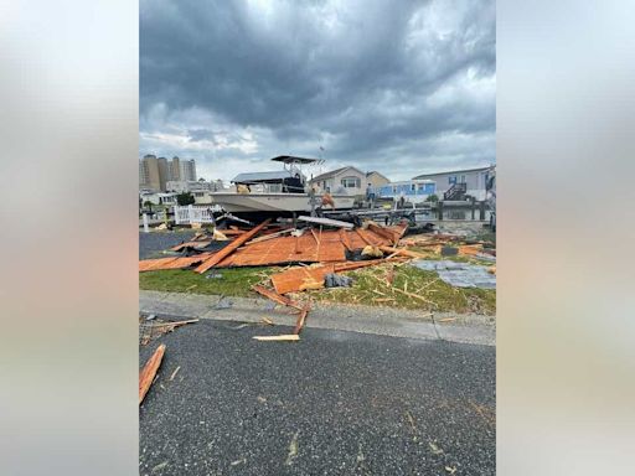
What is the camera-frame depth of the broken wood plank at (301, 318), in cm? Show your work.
Edges: (306, 306), (295, 334)
Physical size across the view ~ 32.8 cm
Size in the image = sqrt((306 - 295)**2 + (334 - 306)**2) = 30 px
Focal length ~ 280 px
Distance = focal length * physical size / size in the image = 280 * 32.8 / 30 = 306.1 cm
